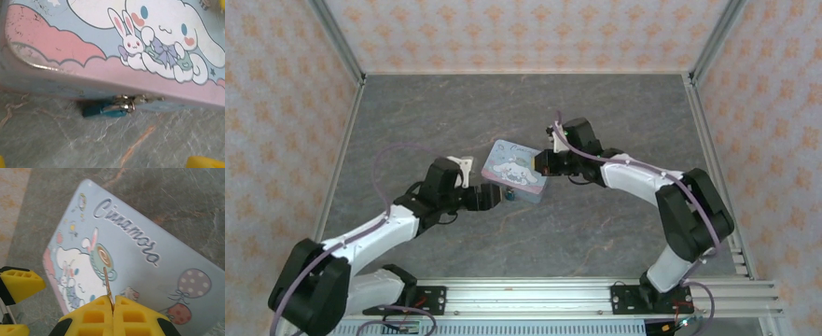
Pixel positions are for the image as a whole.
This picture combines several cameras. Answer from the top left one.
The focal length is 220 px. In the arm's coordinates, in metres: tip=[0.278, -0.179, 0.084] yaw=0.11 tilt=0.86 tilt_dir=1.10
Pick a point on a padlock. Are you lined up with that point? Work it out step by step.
Padlock: pixel (104, 109)
Where the gripper would land if lowered straight down: (39, 155)
Error right in the image ≈ 0.037 m
Error up in the image ≈ 0.031 m
Image right, in the arm's axes = (cos(yaw), sin(yaw)) = (cos(0.11), sin(0.11)) = (0.994, 0.110)
Image up, in the arm's axes = (-sin(yaw), cos(yaw)) = (-0.110, 0.994)
Move = error right × image right + error up × image up = 0.037 × (0.994, 0.110) + 0.031 × (-0.110, 0.994) = (0.033, 0.035) m
Target = tip + move = (0.278, -0.179) + (0.033, 0.035) = (0.311, -0.144) m
Length of the move = √(0.033² + 0.035²) = 0.048 m
Lined up (within 0.02 m)? 0.048 ≥ 0.02, so no
